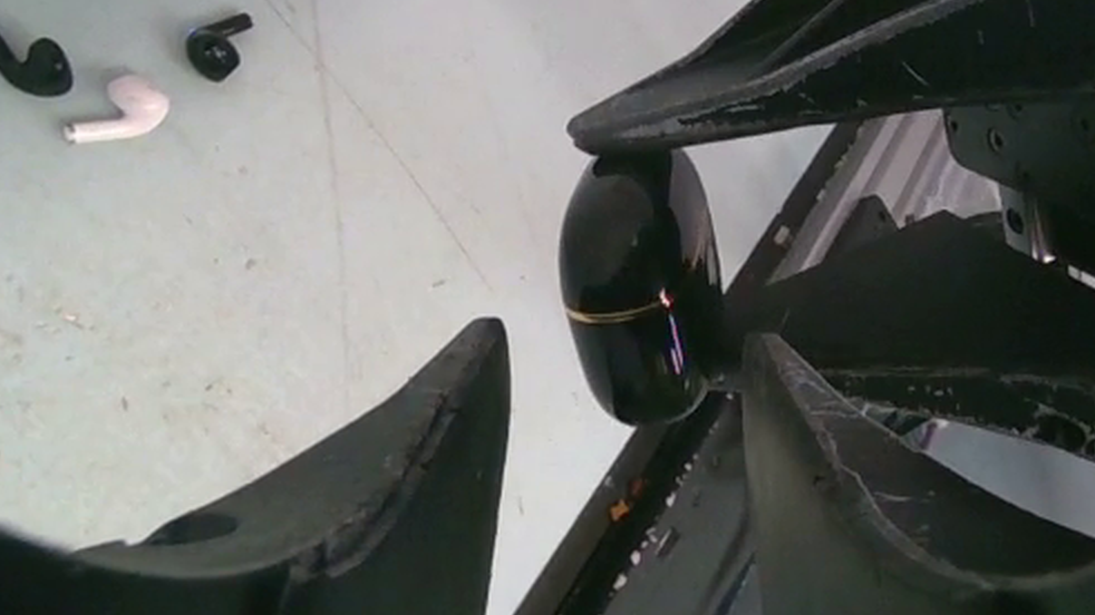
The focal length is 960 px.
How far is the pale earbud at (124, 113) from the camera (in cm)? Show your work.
Physical size ≈ 2.5 cm
Edge pixels: (96, 142), (153, 85)
Size in pixels = √((153 - 96)² + (142 - 85)²) = 81 px
Depth = focal length × physical size / size in pixels = 960 × 2.5 / 81 = 29.6 cm
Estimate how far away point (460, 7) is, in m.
0.417
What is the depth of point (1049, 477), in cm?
71.6
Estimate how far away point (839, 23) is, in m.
0.167
